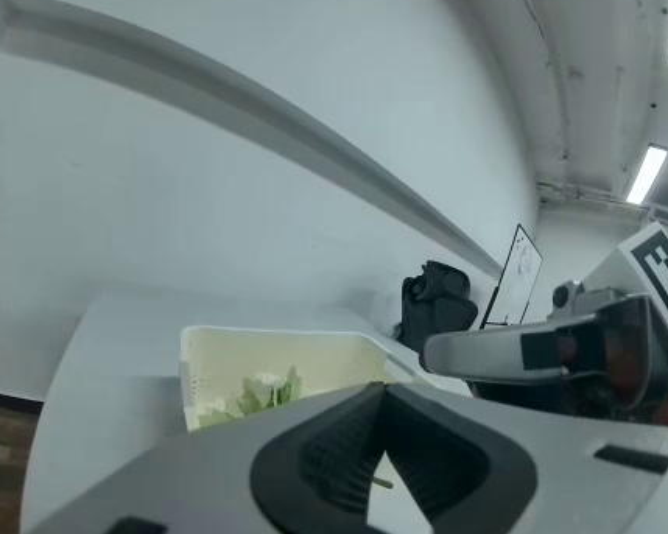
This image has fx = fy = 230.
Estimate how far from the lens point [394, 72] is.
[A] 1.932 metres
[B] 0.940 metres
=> B
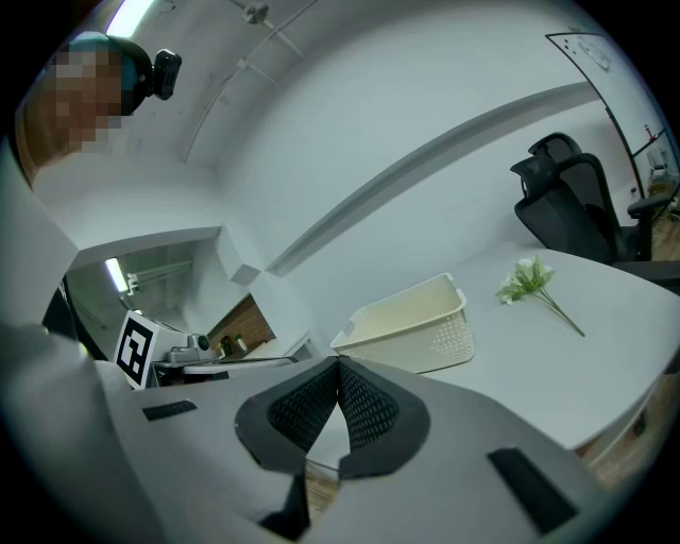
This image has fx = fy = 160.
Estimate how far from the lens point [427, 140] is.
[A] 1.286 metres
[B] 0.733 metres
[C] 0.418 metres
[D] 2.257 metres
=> B
